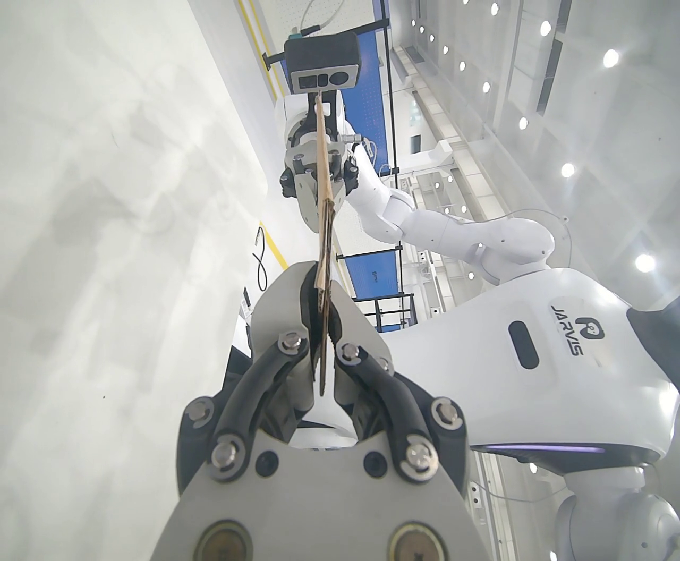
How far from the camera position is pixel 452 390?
1.261 ft

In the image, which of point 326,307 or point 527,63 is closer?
point 326,307

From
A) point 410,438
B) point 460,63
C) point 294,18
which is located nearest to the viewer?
point 410,438

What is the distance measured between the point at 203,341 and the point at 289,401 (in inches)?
12.97

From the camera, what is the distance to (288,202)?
260.1 cm

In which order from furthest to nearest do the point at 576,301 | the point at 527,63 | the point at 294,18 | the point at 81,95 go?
1. the point at 527,63
2. the point at 294,18
3. the point at 576,301
4. the point at 81,95

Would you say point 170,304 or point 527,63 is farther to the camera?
point 527,63

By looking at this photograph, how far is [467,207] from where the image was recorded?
5141 mm

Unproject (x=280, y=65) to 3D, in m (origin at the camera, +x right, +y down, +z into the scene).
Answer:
(-0.457, -2.267, 2.518)

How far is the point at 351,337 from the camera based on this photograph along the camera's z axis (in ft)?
0.318

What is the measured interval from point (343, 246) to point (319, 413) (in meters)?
3.979

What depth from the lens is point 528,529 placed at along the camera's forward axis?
3504 mm

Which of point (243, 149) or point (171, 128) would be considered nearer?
point (171, 128)

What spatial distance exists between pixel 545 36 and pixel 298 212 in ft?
13.433

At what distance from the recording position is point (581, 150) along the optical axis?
10.067ft

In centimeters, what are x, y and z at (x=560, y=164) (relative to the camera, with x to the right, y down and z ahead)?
(341.1, -175.3, 344.9)

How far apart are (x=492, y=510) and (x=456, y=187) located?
6.033m

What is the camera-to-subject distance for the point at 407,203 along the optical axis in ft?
1.766

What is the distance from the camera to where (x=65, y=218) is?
0.680ft

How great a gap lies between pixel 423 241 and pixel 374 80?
261.0cm

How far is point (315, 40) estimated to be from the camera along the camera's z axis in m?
0.211

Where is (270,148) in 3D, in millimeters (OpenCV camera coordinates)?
(-502, -1250, 2293)

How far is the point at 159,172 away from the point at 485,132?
240.77 inches
